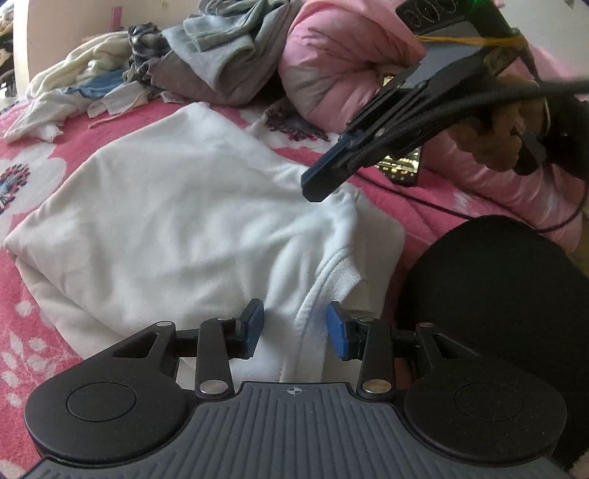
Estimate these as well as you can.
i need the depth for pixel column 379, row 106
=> 0.182 meters
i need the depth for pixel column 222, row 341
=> 0.085 meters
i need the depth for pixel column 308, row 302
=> 0.160 meters
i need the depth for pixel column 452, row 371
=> 0.060 meters
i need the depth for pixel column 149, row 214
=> 0.191 meters
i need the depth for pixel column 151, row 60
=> 0.349 meters
